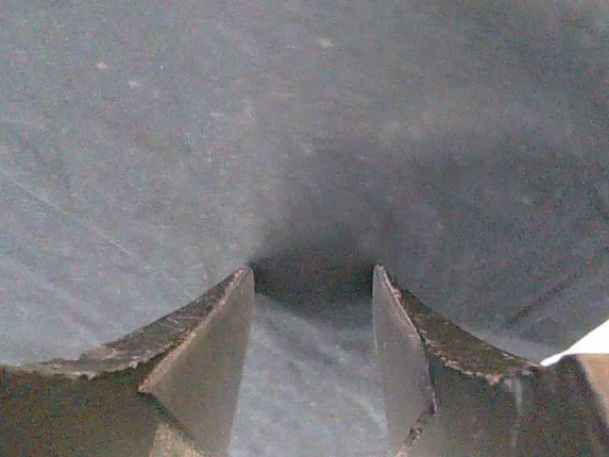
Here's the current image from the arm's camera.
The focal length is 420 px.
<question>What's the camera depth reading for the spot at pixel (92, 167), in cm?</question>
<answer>15 cm.</answer>
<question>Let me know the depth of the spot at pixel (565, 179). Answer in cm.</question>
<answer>12 cm.</answer>
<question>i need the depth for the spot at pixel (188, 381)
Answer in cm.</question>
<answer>8 cm.</answer>
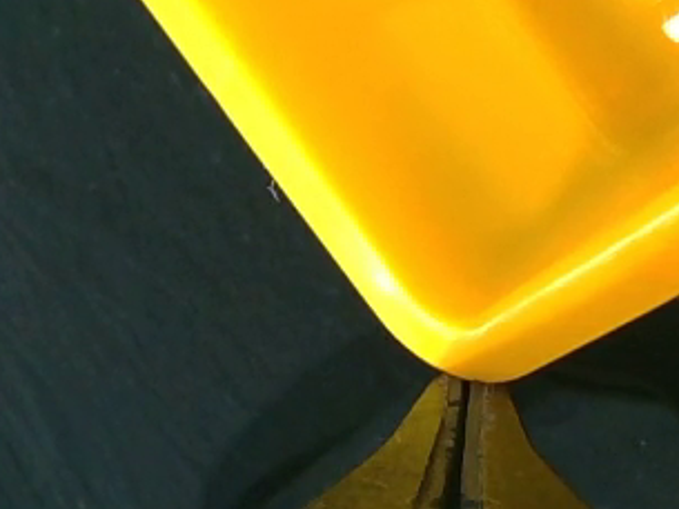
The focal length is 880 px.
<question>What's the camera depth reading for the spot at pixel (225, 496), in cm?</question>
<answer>35 cm.</answer>
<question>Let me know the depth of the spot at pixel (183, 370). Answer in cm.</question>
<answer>33 cm.</answer>
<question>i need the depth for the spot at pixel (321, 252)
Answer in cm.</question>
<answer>25 cm.</answer>
